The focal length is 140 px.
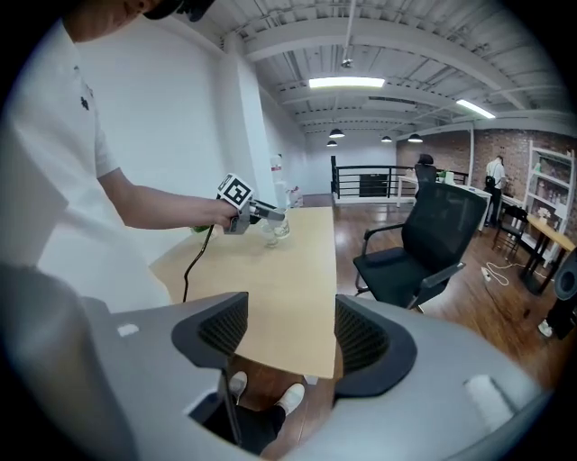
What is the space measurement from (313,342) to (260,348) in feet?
0.393

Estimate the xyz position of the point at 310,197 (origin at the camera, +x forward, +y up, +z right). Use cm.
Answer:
(441.5, 103.8, 65.1)

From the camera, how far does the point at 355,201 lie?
10.526ft

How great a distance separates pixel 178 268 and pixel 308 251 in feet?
2.006

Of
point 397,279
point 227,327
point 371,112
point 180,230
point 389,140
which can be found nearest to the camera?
point 227,327

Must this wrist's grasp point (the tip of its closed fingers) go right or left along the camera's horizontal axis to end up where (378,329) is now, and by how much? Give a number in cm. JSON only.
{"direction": "right", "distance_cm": 4.7}

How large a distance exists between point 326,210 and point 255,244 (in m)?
0.576

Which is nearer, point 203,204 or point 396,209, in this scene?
point 203,204

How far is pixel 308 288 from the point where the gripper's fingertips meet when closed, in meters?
0.316

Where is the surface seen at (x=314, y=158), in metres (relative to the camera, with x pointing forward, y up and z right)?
(5.201, 2.927, 0.958)

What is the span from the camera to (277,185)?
201.5cm

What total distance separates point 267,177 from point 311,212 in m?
0.910

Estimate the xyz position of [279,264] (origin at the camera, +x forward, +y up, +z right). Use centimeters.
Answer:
(50.4, -13.4, -4.5)

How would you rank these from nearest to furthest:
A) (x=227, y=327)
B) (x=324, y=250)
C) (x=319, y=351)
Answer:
(x=227, y=327) → (x=319, y=351) → (x=324, y=250)

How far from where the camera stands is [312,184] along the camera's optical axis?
5.550 meters

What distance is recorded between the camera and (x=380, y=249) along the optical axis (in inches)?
62.10

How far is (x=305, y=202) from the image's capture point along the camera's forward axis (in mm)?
3974

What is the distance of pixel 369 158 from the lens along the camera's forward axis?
4.767m

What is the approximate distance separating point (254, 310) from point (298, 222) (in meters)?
0.565

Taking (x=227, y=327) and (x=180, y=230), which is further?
(x=180, y=230)

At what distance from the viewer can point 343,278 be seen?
1.315 m

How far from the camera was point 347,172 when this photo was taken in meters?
4.335

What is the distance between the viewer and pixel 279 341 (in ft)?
0.844

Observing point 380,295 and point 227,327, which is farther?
point 380,295

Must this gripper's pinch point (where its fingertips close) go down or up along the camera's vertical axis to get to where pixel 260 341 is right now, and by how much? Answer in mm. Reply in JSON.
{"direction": "down", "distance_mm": 209}

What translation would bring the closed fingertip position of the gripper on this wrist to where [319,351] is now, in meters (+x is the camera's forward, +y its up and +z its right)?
(0.121, -0.207, 0.068)

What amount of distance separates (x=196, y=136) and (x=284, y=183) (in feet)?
4.674
